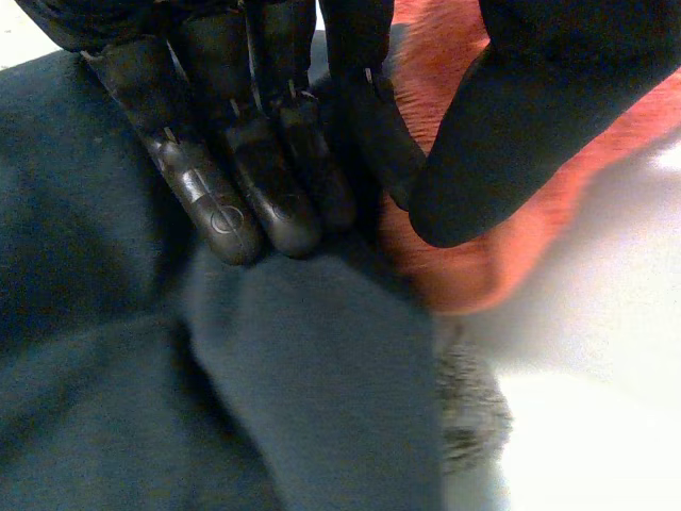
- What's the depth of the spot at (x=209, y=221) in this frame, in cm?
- 11.5 centimetres from the camera.
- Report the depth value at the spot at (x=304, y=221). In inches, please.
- Looks like 4.6 inches.
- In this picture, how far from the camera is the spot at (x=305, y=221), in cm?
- Depth: 11.7 centimetres.
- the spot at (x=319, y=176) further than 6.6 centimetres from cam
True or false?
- true
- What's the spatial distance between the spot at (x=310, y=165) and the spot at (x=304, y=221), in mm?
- Roughly 18 millimetres.
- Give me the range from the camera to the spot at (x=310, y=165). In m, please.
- Depth: 0.123 metres.
